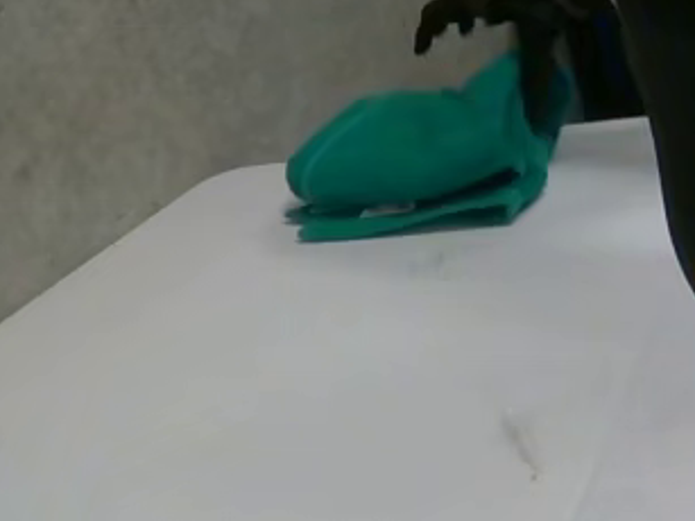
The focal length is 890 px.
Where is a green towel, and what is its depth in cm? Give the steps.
Position in the image: (406, 161)
Opposite edges: (289, 160), (558, 134)
Apparent size = √((558 - 289)² + (160 - 134)²) = 270 px
True size ≈ 21.1 cm
Depth = focal length × true size / apparent size = 890 × 21.1 / 270 = 69.6 cm
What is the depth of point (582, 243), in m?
0.55
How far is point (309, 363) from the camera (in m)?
0.52
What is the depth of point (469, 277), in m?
0.56
